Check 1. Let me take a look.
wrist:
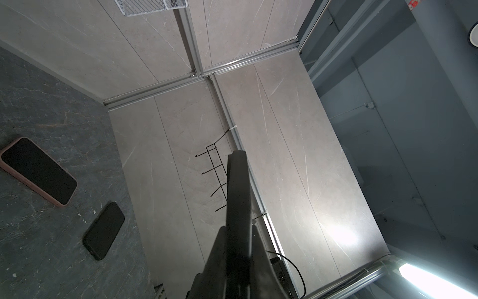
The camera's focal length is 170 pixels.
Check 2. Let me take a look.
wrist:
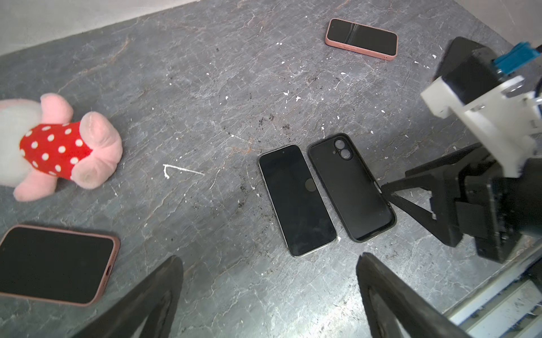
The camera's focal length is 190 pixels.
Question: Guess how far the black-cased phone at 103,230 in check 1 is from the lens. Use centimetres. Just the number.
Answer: 45.9

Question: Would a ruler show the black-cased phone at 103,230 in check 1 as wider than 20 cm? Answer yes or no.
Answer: No

